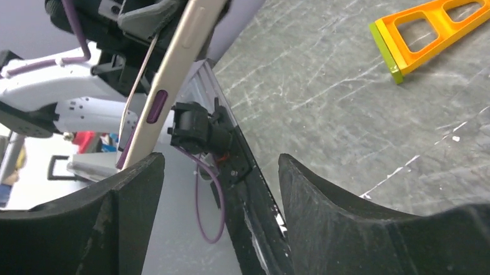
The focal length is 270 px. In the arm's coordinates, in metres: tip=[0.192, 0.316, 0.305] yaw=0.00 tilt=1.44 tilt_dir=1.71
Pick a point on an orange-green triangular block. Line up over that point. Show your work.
Orange-green triangular block: pixel (395, 72)
Where the gripper would land: (403, 220)
Offset right in the image ≈ 0.051 m (as if seen from straight overhead; perspective puts the point's pixel left of the landing spot)
Offset up in the image ≈ 0.178 m
Image right, in the arm's axes = (cos(yaw), sin(yaw)) = (cos(0.00), sin(0.00)) = (1.000, 0.000)
Image up, in the arm's axes = (-sin(yaw), cos(yaw)) = (0.000, 1.000)
Move = offset right × image right + offset up × image up = 0.051 × (1.000, 0.000) + 0.178 × (0.000, 1.000) = (0.051, 0.178) m
Target = tip + move = (0.192, 0.316) + (0.051, 0.178) = (0.243, 0.494) m
Length of the move = √(0.051² + 0.178²) = 0.185 m
Lined up already (within 0.02 m)? 0.185 ≥ 0.02, so no
